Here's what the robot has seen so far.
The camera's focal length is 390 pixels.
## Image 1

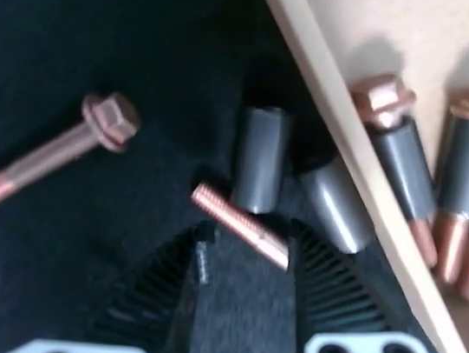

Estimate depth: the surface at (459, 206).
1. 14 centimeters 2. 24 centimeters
1. 14 centimeters
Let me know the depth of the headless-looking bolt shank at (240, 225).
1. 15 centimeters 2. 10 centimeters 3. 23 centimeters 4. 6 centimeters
1. 15 centimeters
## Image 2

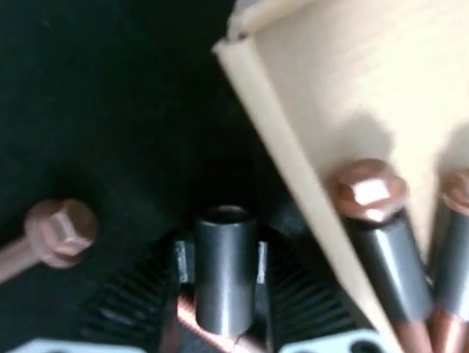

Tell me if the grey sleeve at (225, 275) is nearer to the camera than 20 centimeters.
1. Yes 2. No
1. Yes
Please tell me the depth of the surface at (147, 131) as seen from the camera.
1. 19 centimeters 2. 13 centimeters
2. 13 centimeters
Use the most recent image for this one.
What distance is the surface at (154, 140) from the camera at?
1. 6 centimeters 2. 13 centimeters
2. 13 centimeters
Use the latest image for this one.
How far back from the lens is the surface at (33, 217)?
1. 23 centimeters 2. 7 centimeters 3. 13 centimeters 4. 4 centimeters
3. 13 centimeters
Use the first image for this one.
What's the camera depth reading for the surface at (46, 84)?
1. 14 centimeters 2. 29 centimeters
1. 14 centimeters
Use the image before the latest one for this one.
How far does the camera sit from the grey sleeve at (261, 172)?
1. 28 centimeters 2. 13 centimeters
2. 13 centimeters
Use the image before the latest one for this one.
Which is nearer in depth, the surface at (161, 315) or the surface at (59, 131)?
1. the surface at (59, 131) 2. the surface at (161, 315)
2. the surface at (161, 315)
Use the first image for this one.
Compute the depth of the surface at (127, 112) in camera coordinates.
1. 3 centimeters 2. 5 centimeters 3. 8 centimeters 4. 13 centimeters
4. 13 centimeters
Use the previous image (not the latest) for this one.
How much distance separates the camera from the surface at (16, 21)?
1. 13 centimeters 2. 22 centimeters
1. 13 centimeters
